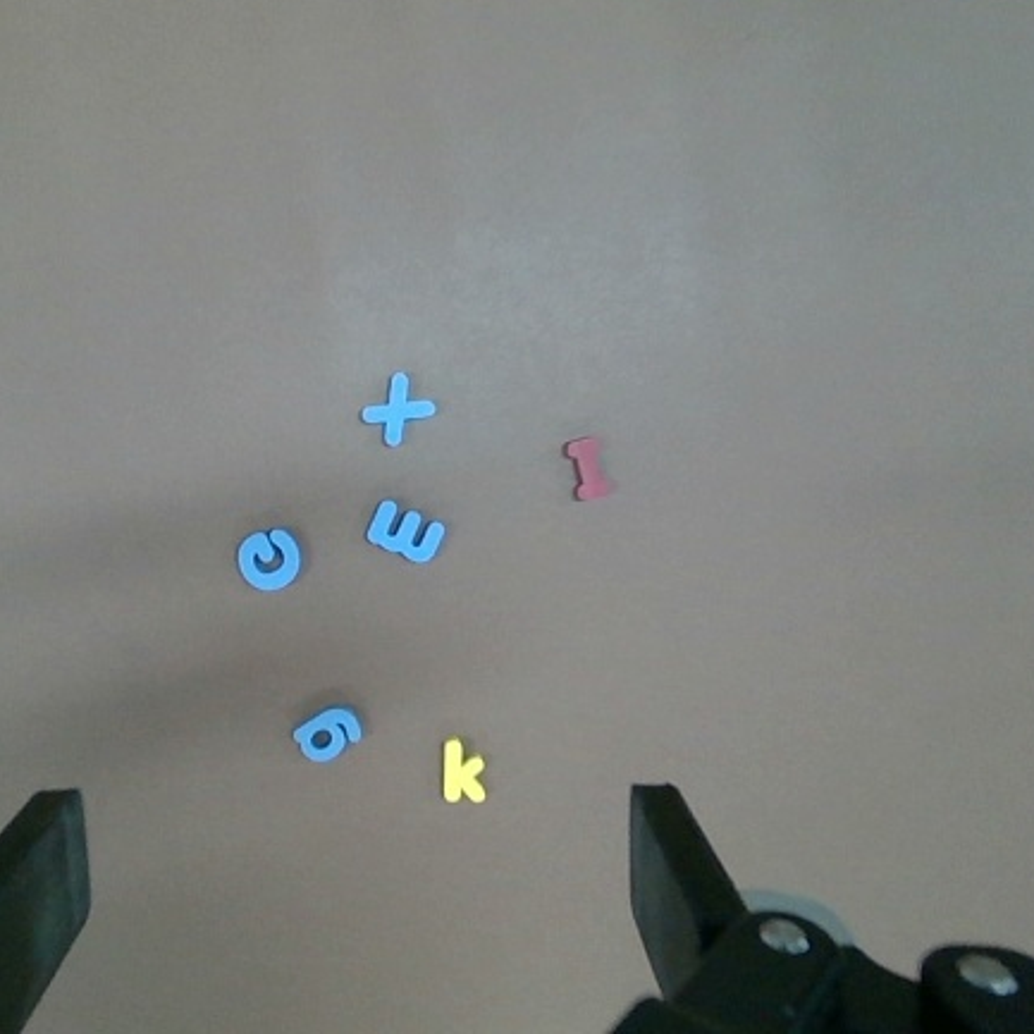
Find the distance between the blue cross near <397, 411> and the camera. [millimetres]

480 mm

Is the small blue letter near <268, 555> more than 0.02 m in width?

yes

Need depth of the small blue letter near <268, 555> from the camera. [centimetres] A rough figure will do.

48 cm

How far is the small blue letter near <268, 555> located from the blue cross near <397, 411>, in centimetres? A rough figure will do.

10 cm

